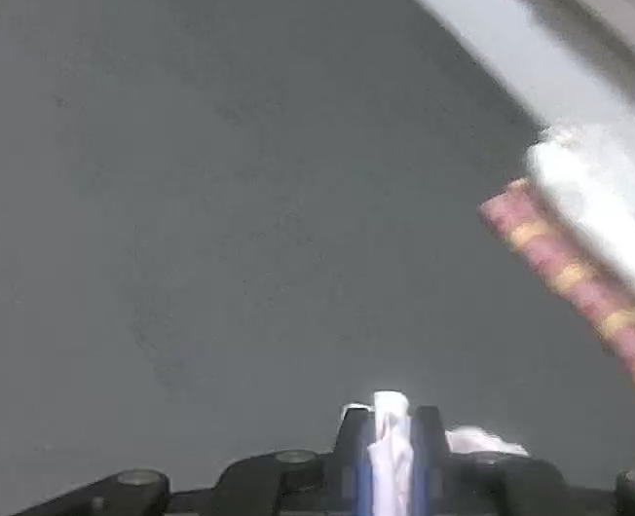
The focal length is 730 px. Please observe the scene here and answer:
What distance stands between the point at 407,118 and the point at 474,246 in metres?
0.164

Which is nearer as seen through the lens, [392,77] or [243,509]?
[243,509]

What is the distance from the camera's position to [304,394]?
1.066ft

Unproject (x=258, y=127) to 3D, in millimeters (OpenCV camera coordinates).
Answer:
(-40, -88, 483)

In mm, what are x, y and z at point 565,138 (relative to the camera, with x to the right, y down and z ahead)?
(187, -91, 526)

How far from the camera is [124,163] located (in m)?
0.382

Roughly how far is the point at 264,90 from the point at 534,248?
0.235 m

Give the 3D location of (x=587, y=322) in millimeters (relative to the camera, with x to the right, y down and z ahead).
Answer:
(200, 49, 512)

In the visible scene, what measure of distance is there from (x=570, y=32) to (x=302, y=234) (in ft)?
1.703

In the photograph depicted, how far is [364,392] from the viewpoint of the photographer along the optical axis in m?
0.346

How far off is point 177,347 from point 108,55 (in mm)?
238

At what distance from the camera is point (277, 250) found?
39.7 cm

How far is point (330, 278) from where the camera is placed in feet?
1.311

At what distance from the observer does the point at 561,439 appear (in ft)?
1.296

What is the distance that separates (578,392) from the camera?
1.442 ft

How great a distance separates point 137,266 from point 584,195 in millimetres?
328

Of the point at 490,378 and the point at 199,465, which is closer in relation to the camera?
the point at 199,465

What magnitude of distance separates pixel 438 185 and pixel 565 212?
0.102m

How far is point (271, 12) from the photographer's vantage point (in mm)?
655

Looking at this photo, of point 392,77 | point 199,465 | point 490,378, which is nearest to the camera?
point 199,465

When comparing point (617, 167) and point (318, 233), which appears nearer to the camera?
point (318, 233)

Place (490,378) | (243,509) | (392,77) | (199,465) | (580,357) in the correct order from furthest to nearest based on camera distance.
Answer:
(392,77) > (580,357) > (490,378) > (199,465) > (243,509)

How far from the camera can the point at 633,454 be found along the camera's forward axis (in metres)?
0.418
